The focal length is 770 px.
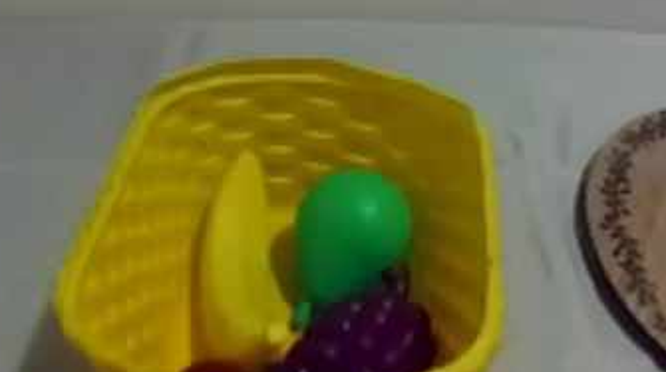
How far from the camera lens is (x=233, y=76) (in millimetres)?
426

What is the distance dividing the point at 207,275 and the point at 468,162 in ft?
0.491

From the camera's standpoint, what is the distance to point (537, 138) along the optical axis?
560 millimetres

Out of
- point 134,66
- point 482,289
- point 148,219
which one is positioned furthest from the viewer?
point 134,66

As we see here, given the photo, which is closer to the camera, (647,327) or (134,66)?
(647,327)

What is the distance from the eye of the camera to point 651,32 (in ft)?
2.276

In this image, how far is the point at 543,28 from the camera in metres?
0.683

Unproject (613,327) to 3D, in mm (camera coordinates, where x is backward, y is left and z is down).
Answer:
(-429, -166, 83)

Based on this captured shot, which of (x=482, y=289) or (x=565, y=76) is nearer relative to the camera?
(x=482, y=289)

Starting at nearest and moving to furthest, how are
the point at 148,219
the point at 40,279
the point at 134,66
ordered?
the point at 148,219
the point at 40,279
the point at 134,66

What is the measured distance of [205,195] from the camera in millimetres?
442

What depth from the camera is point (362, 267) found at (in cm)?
41.1

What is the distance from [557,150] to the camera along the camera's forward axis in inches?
21.65

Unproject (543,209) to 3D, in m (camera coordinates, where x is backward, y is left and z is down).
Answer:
(-0.502, -0.141, 0.016)

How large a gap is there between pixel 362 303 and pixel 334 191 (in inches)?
2.72

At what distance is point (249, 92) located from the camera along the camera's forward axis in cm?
43.2

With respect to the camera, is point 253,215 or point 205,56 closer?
point 253,215

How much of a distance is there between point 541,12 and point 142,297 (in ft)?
1.575

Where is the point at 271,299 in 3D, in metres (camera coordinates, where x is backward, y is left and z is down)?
(-0.427, 0.034, 0.063)

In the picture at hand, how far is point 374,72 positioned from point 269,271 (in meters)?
0.129

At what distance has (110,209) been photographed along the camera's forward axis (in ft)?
1.132

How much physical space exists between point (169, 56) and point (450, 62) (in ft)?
0.773

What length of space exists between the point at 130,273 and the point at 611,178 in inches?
13.09
